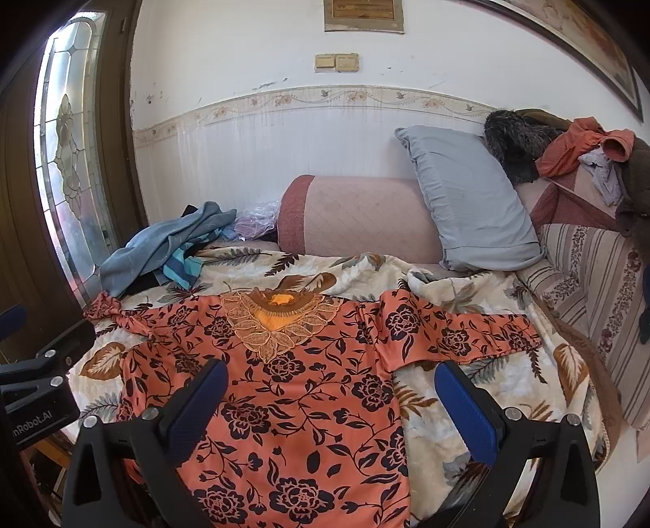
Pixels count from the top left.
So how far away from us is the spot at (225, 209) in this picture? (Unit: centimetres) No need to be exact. 110 cm.
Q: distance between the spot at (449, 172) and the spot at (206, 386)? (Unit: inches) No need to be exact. 32 in.
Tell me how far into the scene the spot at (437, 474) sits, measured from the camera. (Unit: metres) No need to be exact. 0.24 m.
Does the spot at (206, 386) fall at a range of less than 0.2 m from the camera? Yes.
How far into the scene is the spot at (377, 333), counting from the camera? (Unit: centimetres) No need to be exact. 47 cm.
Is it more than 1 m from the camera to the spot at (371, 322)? No.
